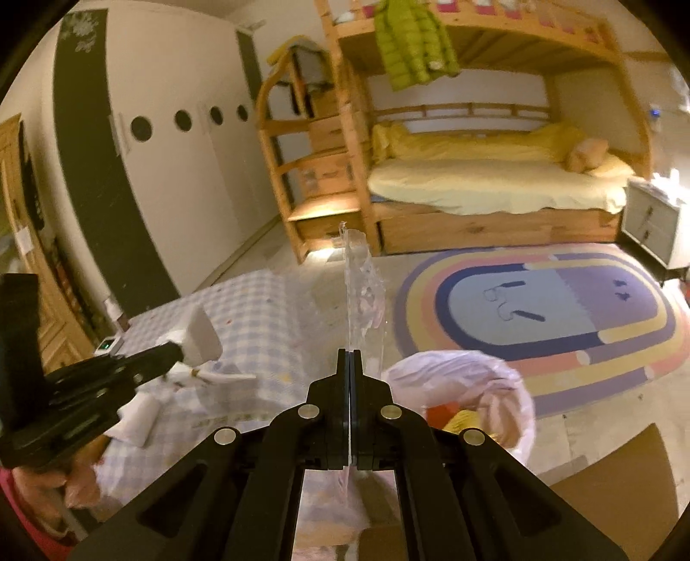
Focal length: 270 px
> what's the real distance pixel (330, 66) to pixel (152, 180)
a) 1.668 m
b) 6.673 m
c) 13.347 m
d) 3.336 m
a
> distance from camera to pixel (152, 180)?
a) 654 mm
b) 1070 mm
b
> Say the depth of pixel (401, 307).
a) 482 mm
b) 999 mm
b
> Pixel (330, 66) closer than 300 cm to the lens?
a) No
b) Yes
b
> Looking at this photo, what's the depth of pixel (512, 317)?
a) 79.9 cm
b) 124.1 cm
a
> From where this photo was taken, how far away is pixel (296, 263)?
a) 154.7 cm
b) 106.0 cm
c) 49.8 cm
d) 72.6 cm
a
